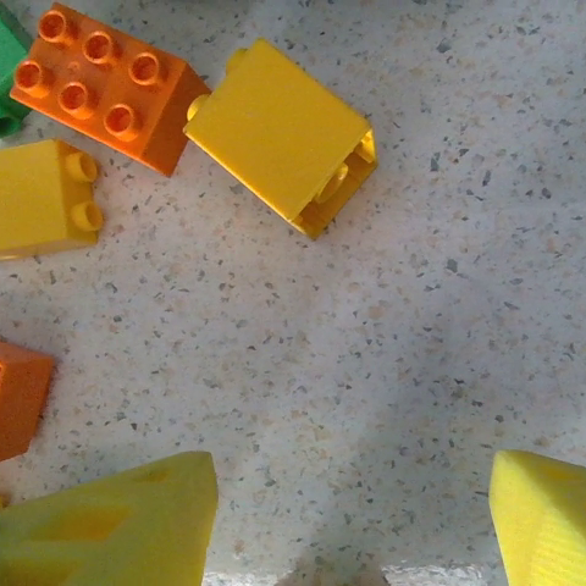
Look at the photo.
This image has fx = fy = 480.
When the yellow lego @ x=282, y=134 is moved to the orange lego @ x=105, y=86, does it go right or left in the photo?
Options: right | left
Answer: left
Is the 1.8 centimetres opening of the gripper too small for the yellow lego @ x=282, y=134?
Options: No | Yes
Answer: Yes
